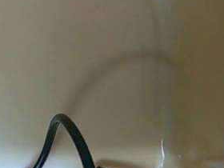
Q: Please tell me the depth of point column 136, row 61 as seen from the camera.
A: ~0.123 m
Q: Which is closer to where the photo was taken from, point column 177, row 140 or the tray floor at pixel column 222, row 49?
A: the tray floor at pixel column 222, row 49
Q: Please report the distance between the lens and point column 179, row 57.
A: ~0.118 m
Q: State how much farther from the camera point column 150, row 82 is than point column 217, row 16.
A: ~0.031 m
